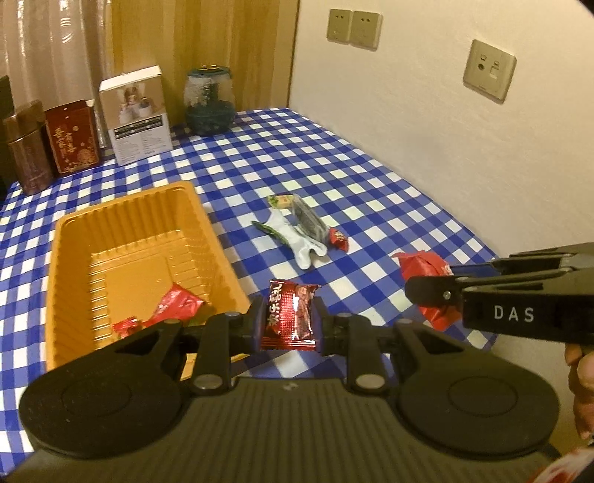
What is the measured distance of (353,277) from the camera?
35.6 centimetres

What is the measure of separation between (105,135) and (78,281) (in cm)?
44.0

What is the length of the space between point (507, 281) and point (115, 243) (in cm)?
43.8

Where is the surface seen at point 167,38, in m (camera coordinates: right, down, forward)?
(-0.293, -0.470, 0.493)

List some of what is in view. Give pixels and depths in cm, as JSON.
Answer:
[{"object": "grey packet", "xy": [310, 221], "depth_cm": 36.9}, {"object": "white packet", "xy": [297, 237], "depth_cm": 36.7}, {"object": "orange tray", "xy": [130, 237], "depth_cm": 35.8}, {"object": "checked worktop", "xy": [371, 193], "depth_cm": 50.4}, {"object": "small yellow-green sweet", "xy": [281, 201], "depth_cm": 44.4}, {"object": "small red sweet", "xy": [338, 239], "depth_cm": 37.6}]

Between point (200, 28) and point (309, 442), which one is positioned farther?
point (200, 28)

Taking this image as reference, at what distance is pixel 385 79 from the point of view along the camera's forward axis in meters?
0.498

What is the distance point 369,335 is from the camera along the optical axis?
0.275ft

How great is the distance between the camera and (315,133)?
67.6cm

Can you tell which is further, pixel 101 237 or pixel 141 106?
pixel 141 106

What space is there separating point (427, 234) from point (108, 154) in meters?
0.715

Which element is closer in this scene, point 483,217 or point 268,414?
point 268,414

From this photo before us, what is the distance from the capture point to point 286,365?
0.863 ft

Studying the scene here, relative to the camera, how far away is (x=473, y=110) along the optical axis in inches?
14.39

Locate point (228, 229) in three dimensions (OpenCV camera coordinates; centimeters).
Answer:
(-9.1, -0.9, 40.4)

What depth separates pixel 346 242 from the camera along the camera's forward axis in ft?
1.270

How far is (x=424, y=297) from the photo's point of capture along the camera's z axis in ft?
0.530

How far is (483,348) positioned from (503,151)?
31.5 centimetres
